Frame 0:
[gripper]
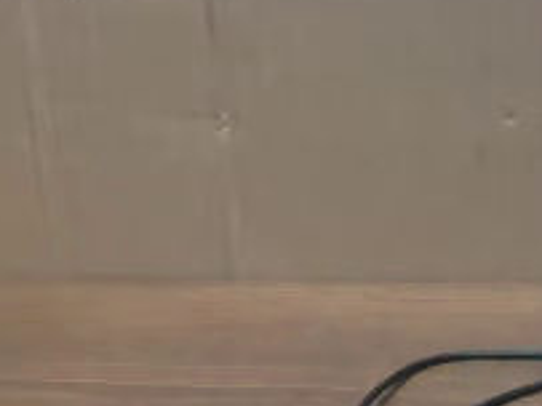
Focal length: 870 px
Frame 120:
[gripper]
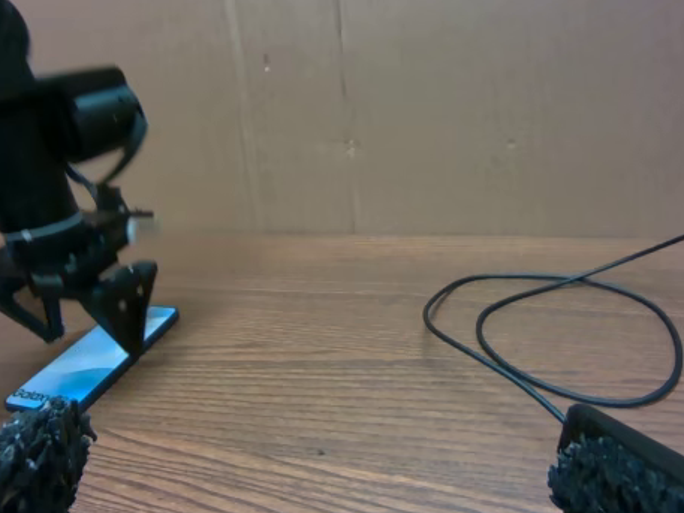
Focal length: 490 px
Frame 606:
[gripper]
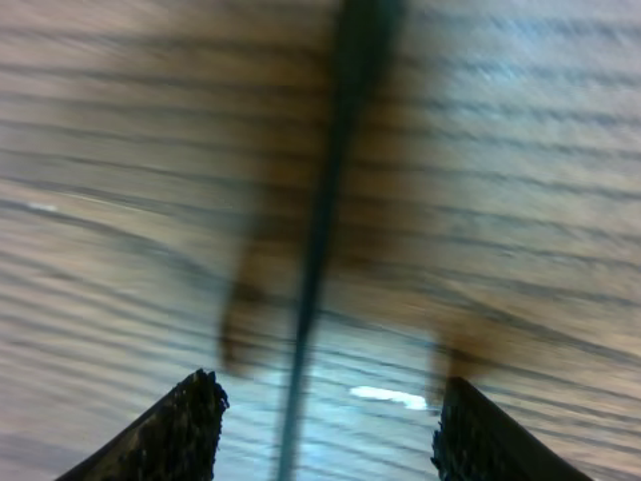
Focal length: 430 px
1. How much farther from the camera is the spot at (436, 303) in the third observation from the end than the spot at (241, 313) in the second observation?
9 cm
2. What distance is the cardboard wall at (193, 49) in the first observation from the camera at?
62 cm
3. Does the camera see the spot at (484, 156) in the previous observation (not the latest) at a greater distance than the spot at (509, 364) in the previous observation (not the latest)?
Yes
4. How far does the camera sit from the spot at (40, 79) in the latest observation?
9 cm
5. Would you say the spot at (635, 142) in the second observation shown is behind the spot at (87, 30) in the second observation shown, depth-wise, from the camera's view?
No
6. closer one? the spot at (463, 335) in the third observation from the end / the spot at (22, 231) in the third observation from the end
The spot at (463, 335) in the third observation from the end
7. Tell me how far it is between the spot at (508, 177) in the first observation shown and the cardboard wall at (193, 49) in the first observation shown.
23 cm
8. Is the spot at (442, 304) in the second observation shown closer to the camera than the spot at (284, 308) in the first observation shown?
Yes
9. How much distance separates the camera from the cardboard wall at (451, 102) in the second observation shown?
56 cm
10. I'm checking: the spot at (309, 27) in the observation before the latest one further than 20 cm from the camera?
Yes
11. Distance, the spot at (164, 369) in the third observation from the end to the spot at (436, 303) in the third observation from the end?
19 cm
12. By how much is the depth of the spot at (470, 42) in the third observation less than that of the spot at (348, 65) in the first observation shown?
52 cm
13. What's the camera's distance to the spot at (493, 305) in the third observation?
10 cm
